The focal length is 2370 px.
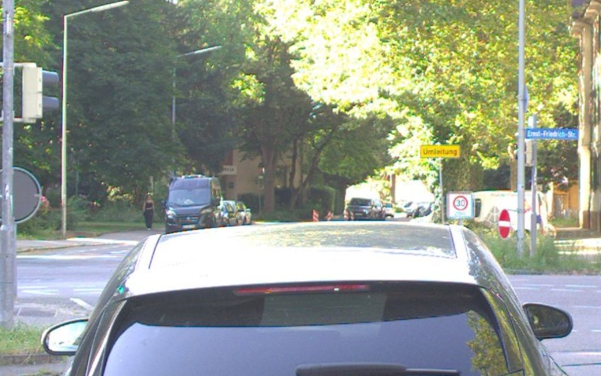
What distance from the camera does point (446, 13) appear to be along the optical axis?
6181 cm

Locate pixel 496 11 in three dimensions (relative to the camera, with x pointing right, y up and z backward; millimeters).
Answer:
(5516, 4960, -66932)

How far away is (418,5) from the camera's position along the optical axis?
6294 cm

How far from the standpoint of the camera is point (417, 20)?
210ft

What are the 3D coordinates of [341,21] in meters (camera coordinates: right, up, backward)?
(1.35, 5.42, -78.05)

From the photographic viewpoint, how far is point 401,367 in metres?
6.09

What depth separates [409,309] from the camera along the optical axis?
20.7ft

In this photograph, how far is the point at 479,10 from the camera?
62.0 metres

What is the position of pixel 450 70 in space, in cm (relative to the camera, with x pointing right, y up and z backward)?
(410, 320, -6473)

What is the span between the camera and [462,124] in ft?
220

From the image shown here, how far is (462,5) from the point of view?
203ft

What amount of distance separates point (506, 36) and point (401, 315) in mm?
60961

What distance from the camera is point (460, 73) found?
6651 centimetres
